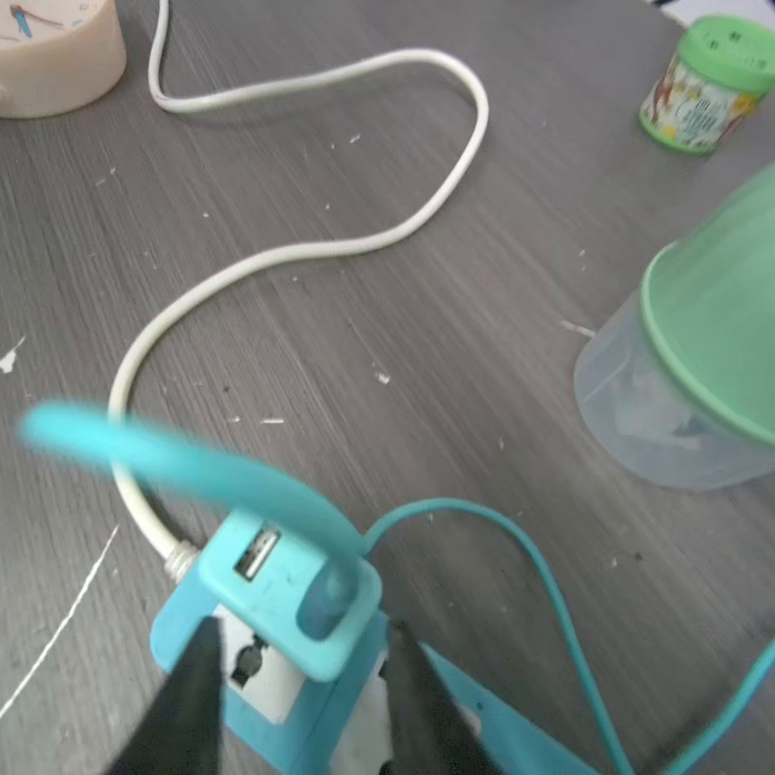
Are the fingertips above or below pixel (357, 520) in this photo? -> below
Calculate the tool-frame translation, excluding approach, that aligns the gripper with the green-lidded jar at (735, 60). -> right: 25.6 cm, up: 14.0 cm
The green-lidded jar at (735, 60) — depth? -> 27.2 cm
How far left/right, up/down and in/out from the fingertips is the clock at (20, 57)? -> left: 18.2 cm, up: 13.9 cm, forward: 24.9 cm
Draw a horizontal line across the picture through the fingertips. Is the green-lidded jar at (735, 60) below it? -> no
